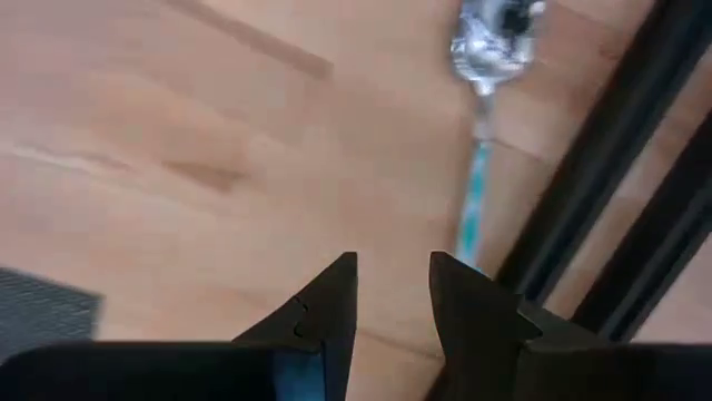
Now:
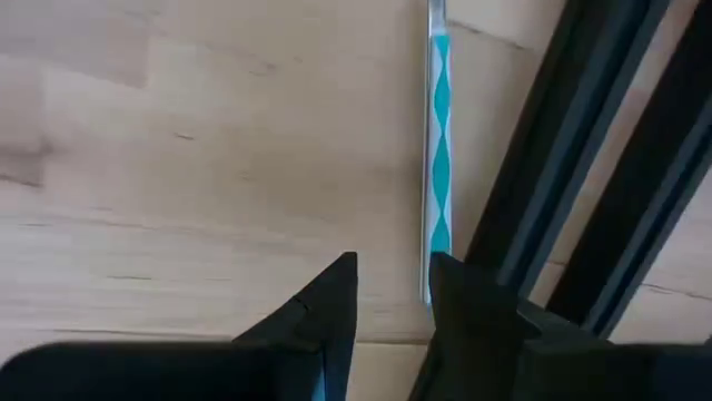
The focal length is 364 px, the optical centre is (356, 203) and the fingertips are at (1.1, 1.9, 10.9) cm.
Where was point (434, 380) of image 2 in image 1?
[447, 383]
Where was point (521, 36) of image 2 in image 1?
[540, 153]
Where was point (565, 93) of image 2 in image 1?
[565, 196]
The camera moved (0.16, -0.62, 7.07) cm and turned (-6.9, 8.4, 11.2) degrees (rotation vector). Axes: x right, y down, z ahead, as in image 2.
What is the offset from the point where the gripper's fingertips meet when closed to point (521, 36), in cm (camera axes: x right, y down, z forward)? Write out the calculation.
Same point in image 1: (540, 153)
Lens distortion: small
Corrected for the turn = (540, 153) rotated by (6.9, -8.4, -11.2) degrees = (465, 83)
Disparity in x = 465 − 521 = -56 px
Pixels from centre = 465 − 356 = 109 px
Depth = (focal length × move right − pixels from centre × move ahead) ÷ disparity = (364 × 0.16 − 109 × 7.07) ÷ (-56) = (58.24 − 770.63) ÷ (-56) = -712.39 ÷ (-56) = 12.7 cm
Right of the camera = (x − centre x) × depth ÷ focal length = (521 − 356) × 12.7 ÷ 364 = 5.8 cm
Down from the camera = (y − centre y) × depth ÷ focal length = (36 − 203) × 12.7 ÷ 364 = -5.8 cm
Offset = (right, down, depth) − fingertips = (5.8, -5.8, 12.7) − (1.1, 1.9, 10.9) = (4.7, -7.7, 1.8) cm
If I closed now, would that point be between the fingertips? no
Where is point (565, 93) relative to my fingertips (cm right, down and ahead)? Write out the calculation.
Same point in image 1: (565, 196)
Lens distortion: small
Corrected for the turn = (565, 196) rotated by (6.9, -8.4, -11.2) degrees = (493, 121)
Disparity in x = 493 − 565 = -72 px
Pixels from centre = 493 − 356 = 137 px
Depth = (focal length × move right − pixels from centre × move ahead) ÷ disparity = (364 × 0.16 − 137 × 7.07) ÷ (-72) = (58.24 − 968.59) ÷ (-72) = -910.35 ÷ (-72) = 12.6 cm
Right of the camera = (x − centre x) × depth ÷ focal length = (565 − 356) × 12.6 ÷ 364 = 7.2 cm
Down from the camera = (y − centre y) × depth ÷ focal length = (93 − 203) × 12.6 ÷ 364 = -3.8 cm
Offset = (right, down, depth) − fingertips = (7.2, -3.8, 12.6) − (1.1, 1.9, 10.9) = (6.1, -5.7, 1.7) cm
If I closed now, would that point be between the fingertips? no
